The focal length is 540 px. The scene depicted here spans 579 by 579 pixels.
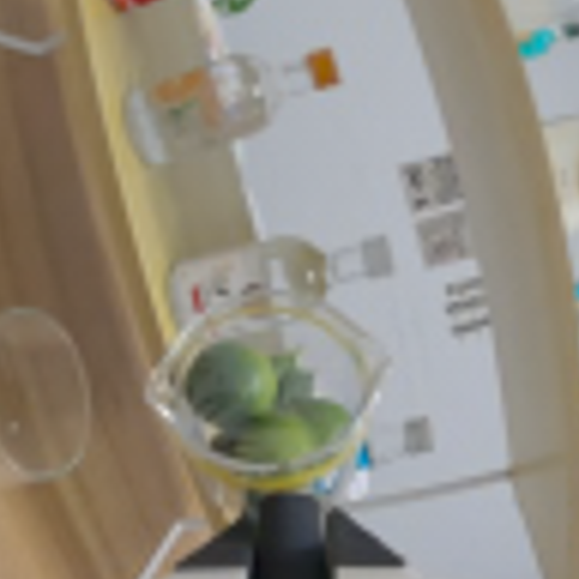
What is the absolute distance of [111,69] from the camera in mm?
220

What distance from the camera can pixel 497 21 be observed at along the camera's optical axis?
0.171m

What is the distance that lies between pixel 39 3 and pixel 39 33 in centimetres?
4.0

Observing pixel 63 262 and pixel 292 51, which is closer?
pixel 63 262

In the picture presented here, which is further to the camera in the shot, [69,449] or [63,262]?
[63,262]

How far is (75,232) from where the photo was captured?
435mm

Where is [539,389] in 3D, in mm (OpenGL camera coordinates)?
(127, -52, -244)

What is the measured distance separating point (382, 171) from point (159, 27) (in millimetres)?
1750

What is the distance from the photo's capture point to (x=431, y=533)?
7.345ft

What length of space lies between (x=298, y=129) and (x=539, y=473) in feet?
6.116

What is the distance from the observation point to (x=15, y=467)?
14.6 centimetres

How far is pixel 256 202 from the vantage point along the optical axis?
6.784ft

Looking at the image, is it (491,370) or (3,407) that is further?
(491,370)

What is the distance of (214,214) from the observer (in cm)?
32.2

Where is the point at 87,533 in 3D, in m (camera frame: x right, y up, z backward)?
(-0.151, -0.188, -0.349)

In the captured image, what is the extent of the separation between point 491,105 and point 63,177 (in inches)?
14.32

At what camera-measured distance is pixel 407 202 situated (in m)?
1.971
